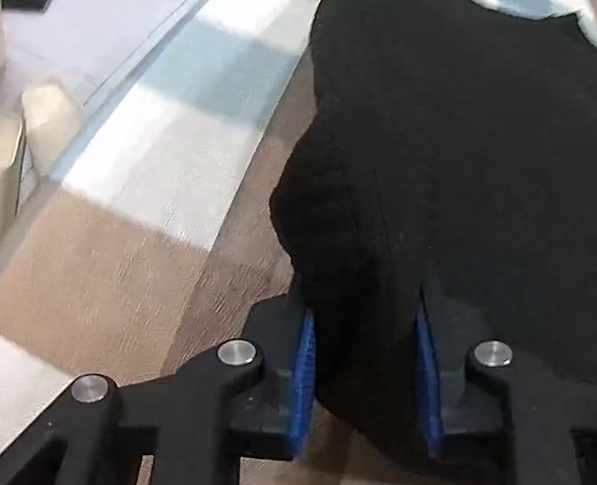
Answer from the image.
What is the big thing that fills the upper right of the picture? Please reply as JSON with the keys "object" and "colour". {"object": "piece of fabric, possibly a garment", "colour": "black"}
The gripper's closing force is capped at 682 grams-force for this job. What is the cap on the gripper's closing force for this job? The closing force is capped at 682 grams-force.
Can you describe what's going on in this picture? A black gripper with blue pads on its two fingers has a bunched-up part of some dark fabric between them. The fabric lies over a surface patterned with large brown, white and pale blue checks. A few cream-coloured objects are partly visible off to the left.
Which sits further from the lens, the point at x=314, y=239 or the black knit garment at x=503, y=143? The black knit garment at x=503, y=143.
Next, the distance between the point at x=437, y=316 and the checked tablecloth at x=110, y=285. 12.0 centimeters.
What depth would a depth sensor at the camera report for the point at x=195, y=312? 16.7 centimeters.
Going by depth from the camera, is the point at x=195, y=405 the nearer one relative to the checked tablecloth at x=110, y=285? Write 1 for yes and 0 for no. 1
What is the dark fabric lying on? A checked cloth or covering
